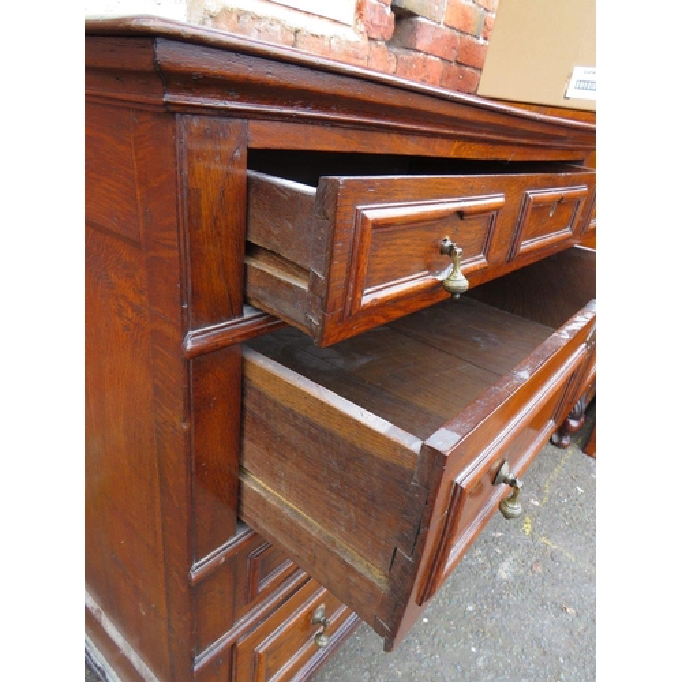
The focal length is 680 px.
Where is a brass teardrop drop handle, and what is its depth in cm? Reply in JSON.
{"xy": [456, 273], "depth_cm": 83.9}
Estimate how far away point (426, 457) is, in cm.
71.2
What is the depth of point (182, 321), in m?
0.757
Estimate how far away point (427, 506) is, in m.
0.723
